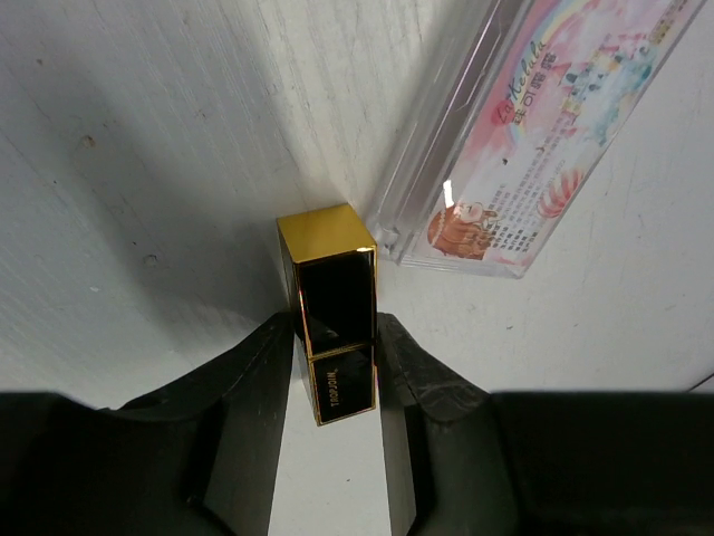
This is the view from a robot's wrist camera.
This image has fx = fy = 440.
### What is the distance between the camera and the black-and-gold lipstick near (333, 324)?
about 0.128 m

### Between the black-and-gold lipstick near (333, 324) and pixel (287, 86), how far is it?
about 0.065 m

### Check whether pixel (551, 139) lies at a greater depth than pixel (18, 115).
yes

